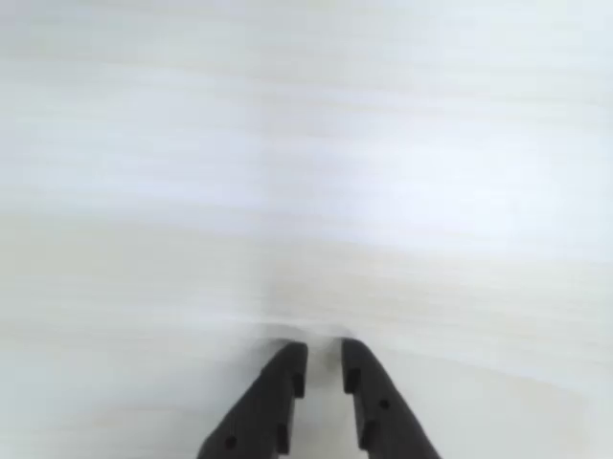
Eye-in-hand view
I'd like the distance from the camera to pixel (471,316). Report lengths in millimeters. roughly 124 millimeters
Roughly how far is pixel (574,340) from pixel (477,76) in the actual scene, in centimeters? roughly 10.4 centimeters
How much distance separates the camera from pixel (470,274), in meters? roughly 0.123 meters
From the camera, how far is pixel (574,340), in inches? roughly 4.8 inches
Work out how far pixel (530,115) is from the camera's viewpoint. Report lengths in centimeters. roughly 12.0 centimeters
